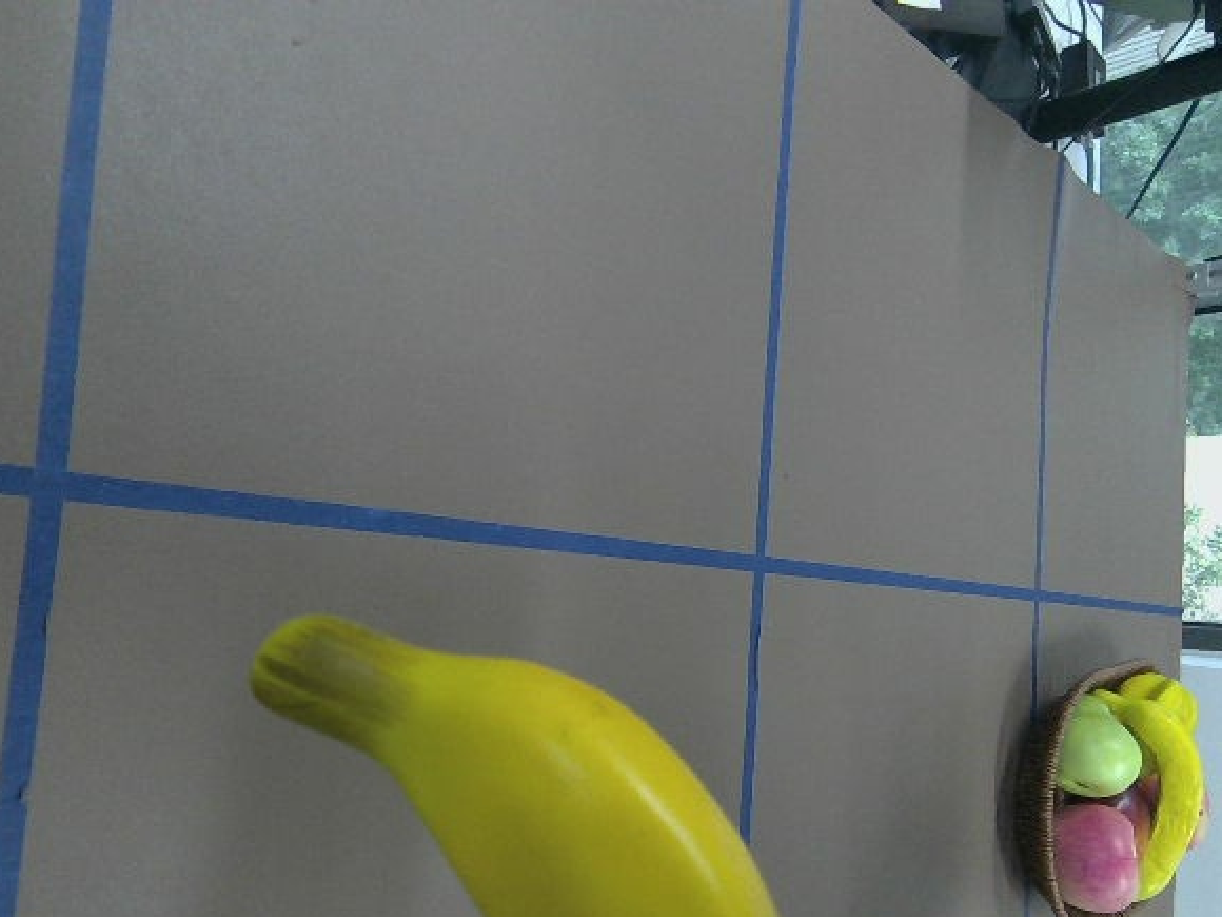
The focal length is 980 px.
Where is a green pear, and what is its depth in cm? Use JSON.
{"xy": [1098, 753], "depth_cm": 78.1}
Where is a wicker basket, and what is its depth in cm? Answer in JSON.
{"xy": [1037, 795], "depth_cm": 78.2}
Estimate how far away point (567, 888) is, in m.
0.13
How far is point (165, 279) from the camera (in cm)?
35.4
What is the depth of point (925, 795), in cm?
71.7
